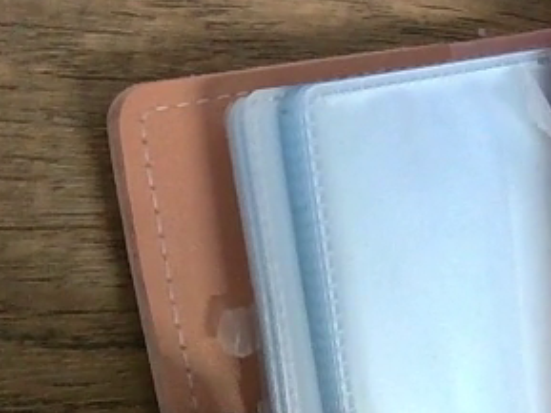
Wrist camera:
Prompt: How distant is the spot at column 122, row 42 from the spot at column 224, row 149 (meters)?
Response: Around 0.020 m.

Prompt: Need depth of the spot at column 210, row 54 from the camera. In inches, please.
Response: Around 4.1 in.

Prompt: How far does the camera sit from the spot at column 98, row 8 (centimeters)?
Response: Around 9.6 cm.

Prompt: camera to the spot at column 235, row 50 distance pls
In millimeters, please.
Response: Around 107 mm.

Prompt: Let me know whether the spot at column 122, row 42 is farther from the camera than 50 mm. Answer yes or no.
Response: Yes.

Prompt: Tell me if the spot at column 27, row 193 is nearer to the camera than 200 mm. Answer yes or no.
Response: Yes.

